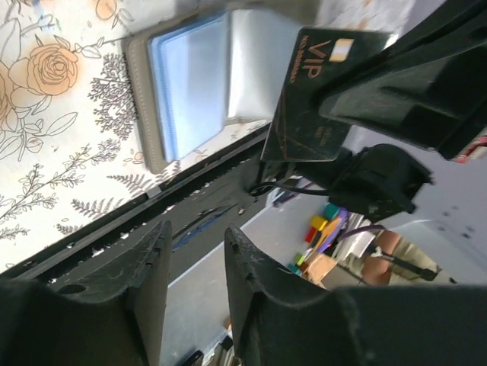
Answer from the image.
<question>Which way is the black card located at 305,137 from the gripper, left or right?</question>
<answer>right</answer>
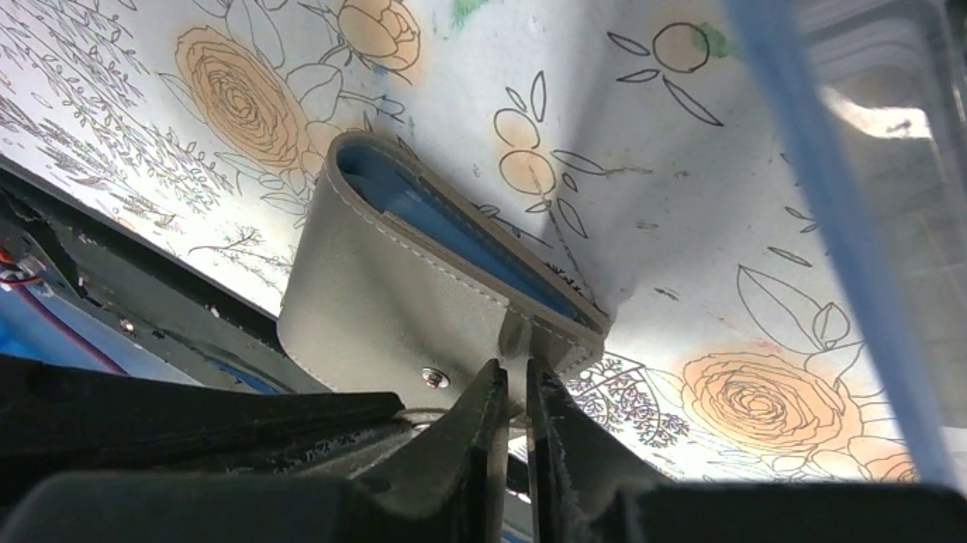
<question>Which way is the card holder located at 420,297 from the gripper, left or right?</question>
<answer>left</answer>
